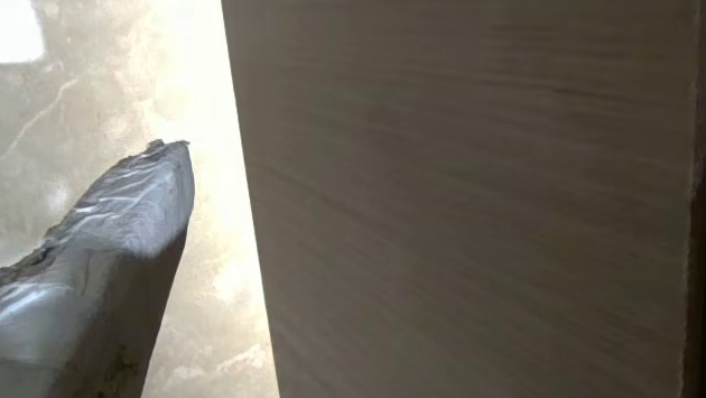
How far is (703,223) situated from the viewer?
0.133 metres

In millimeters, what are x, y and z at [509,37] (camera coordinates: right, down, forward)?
(34, -35, 156)

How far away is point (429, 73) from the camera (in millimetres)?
178

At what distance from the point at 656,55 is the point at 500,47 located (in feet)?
0.122

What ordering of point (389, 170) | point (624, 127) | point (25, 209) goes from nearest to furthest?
point (624, 127), point (389, 170), point (25, 209)

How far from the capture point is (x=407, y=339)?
219mm

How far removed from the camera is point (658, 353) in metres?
0.144

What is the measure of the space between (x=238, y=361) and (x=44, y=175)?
0.200 metres

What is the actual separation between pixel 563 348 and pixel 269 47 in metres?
0.159

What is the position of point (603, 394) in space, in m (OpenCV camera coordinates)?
(0.056, 0.043, 0.155)

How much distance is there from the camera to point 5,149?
441 mm

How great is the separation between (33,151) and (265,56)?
238 mm

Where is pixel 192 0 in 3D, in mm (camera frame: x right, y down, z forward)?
(-102, -127, 472)

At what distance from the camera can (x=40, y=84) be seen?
1.451 feet

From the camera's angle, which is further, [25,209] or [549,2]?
[25,209]

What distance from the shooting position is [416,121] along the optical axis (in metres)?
0.186

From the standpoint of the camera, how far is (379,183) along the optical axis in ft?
0.690

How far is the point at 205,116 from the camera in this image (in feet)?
1.631

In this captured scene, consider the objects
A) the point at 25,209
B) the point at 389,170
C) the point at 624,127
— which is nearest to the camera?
the point at 624,127

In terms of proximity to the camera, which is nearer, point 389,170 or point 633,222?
point 633,222

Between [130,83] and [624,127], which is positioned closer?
[624,127]

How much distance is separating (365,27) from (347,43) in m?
0.012

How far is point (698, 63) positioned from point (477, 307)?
8.5 centimetres
